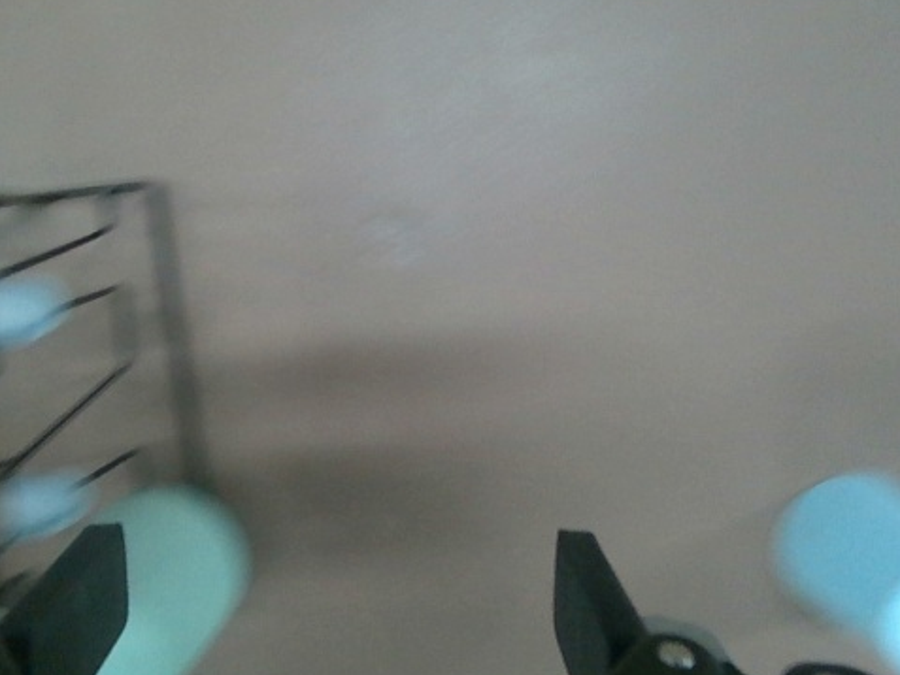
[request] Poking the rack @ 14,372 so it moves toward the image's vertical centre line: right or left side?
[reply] Left
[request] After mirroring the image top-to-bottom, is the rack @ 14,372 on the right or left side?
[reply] Left
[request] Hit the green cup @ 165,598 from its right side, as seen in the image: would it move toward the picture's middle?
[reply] No
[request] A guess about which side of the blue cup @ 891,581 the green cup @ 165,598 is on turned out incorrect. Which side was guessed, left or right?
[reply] Right
